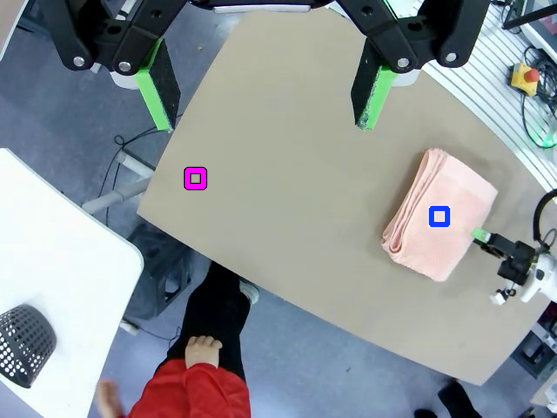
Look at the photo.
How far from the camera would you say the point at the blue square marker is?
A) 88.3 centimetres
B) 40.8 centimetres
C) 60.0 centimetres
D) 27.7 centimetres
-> C
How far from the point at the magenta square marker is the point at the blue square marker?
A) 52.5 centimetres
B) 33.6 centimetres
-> A
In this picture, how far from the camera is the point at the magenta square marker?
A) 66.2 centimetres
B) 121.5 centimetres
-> A
